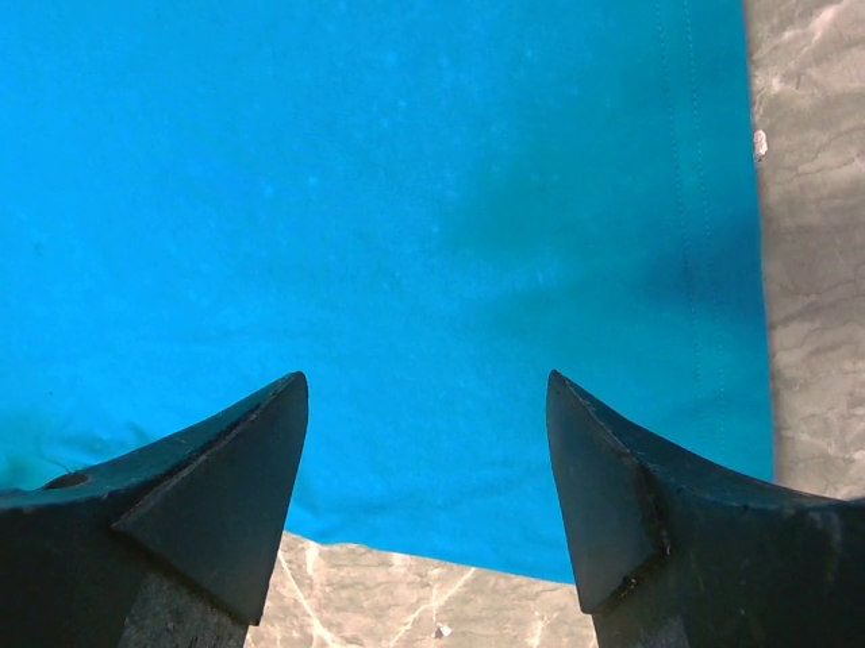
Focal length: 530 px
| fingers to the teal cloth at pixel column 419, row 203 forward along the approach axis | 7.8 cm |
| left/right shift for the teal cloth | 0.4 cm to the left |
